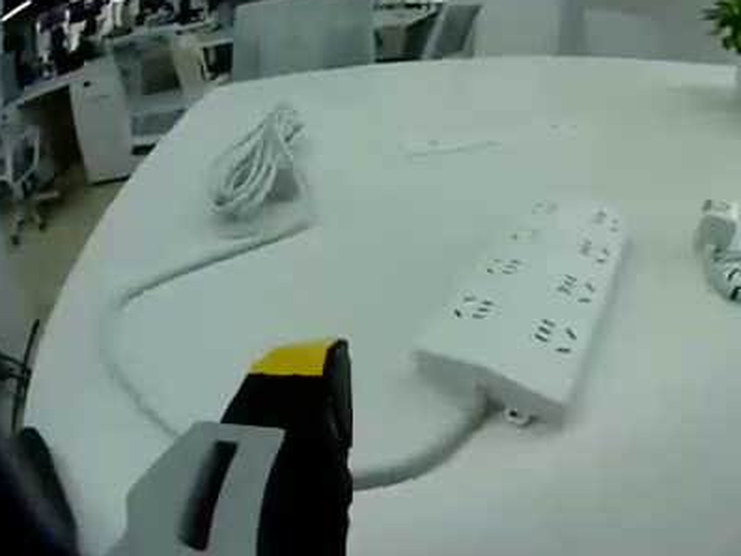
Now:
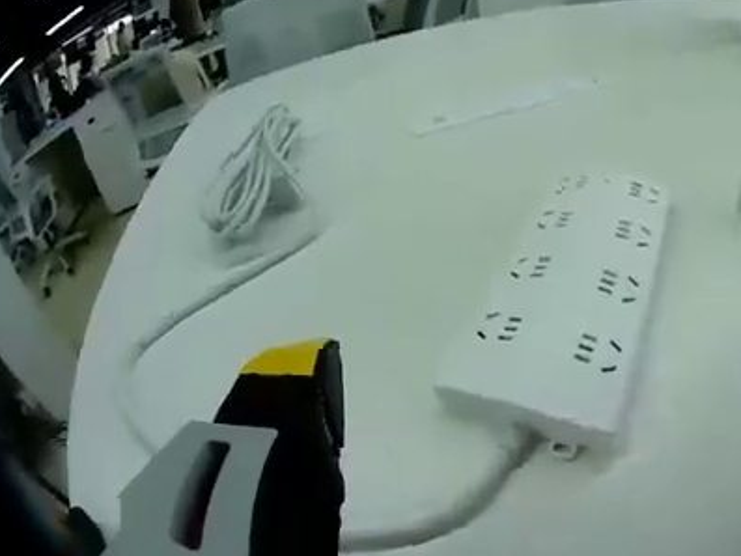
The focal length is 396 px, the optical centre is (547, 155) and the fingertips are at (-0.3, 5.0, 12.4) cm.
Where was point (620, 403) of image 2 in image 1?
[572, 381]
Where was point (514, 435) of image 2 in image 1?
[476, 399]
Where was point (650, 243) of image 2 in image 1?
[608, 261]
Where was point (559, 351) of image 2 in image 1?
[522, 331]
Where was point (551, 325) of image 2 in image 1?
[517, 311]
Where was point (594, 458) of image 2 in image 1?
[544, 426]
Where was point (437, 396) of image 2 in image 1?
[414, 358]
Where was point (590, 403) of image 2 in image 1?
[546, 377]
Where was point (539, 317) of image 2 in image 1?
[507, 304]
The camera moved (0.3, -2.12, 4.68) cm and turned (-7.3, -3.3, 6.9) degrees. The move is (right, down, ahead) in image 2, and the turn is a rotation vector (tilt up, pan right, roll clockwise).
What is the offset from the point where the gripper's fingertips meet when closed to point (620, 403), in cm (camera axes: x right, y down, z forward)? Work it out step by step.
In image 1: (572, 381)
Lens distortion: too large to triangulate
Depth ~ 15.3 cm
Right of the camera ~ 3.3 cm
Down from the camera ~ 11.4 cm
From the fingertips = (right, down, depth) - fingertips = (3.3, 11.4, 15.3) - (-0.3, 5.0, 12.4) = (3.6, 6.4, 2.9) cm
Between the fingers? no
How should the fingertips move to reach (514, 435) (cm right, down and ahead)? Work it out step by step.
In image 1: (476, 399)
Lens distortion: too large to triangulate
Depth ~ 15.1 cm
Right of the camera ~ -1.6 cm
Down from the camera ~ 13.1 cm
From the fingertips = (right, down, depth) - fingertips = (-1.6, 13.1, 15.1) - (-0.3, 5.0, 12.4) = (-1.3, 8.1, 2.7) cm
Between the fingers? no
